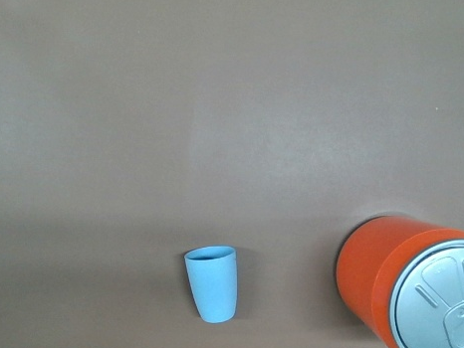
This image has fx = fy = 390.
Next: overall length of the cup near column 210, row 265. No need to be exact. 12cm
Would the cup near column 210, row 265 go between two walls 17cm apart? yes
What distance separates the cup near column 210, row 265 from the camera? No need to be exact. 56cm
